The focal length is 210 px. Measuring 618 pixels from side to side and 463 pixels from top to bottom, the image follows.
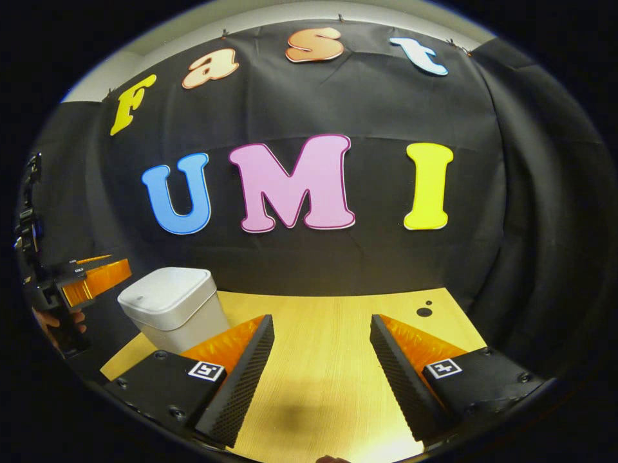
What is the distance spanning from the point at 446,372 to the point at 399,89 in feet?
2.561

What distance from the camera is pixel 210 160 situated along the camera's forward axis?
600 mm

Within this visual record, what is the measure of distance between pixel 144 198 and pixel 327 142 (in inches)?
27.25

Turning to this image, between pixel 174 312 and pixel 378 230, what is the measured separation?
23.81 inches

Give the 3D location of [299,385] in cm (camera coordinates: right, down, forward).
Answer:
(-2.4, 41.0, 36.2)

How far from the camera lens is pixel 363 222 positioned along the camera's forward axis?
0.631 metres

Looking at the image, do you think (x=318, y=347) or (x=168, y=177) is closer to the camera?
(x=318, y=347)

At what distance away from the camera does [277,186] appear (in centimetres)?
61.2

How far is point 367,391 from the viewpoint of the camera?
0.321 metres

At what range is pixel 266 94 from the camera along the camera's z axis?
516 mm

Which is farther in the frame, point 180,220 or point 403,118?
point 180,220

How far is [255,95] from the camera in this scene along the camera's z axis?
1.698 ft

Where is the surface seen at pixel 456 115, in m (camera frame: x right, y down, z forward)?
(0.518, -0.476, 0.482)

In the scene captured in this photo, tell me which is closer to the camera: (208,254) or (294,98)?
(294,98)

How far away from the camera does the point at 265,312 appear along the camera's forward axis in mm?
685

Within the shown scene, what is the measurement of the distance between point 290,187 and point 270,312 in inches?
19.27

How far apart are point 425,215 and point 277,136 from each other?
1.782 ft

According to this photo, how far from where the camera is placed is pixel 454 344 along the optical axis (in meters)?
0.404

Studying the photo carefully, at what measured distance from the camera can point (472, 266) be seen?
640 mm

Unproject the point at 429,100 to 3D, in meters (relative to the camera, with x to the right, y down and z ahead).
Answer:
(0.407, -0.514, 0.482)

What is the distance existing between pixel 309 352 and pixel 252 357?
19.66 inches
